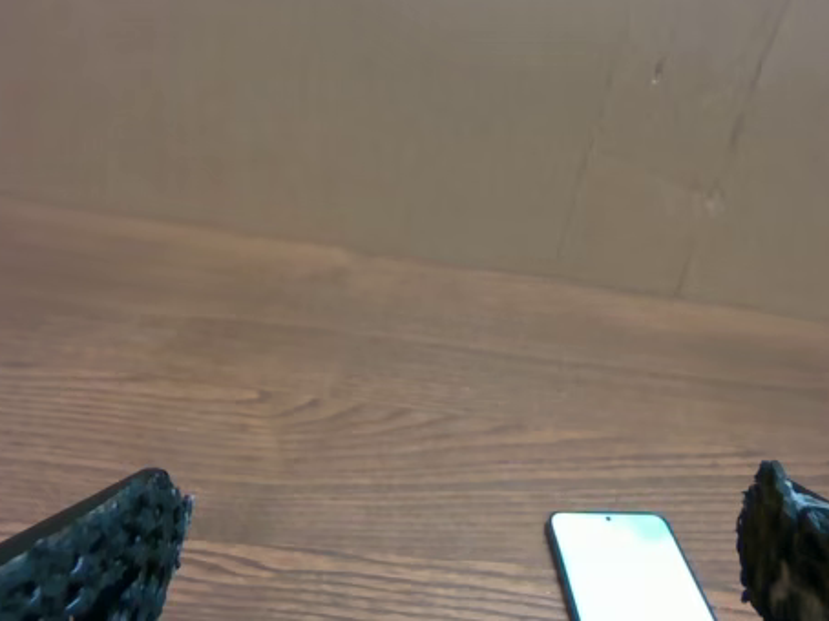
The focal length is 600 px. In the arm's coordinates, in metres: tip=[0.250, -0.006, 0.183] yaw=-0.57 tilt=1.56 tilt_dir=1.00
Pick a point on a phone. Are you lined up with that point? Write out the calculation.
Phone: pixel (625, 574)
Where the gripper would land if it went straight down: below the image
Error right in the image ≈ 0.124 m
Error up in the image ≈ 0.145 m
Image right, in the arm's axes = (cos(yaw), sin(yaw)) = (cos(-0.57), sin(-0.57)) = (0.842, -0.540)
Image up, in the arm's axes = (-sin(yaw), cos(yaw)) = (0.540, 0.842)
Move = error right × image right + error up × image up = 0.124 × (0.842, -0.540) + 0.145 × (0.540, 0.842) = (0.183, 0.055) m
New position = tip + move = (0.250, -0.006) + (0.183, 0.055) = (0.433, 0.049) m
Length of the move = √(0.183² + 0.055²) = 0.191 m
Lined up (within 0.02 m)? 0.191 ≥ 0.02, so no
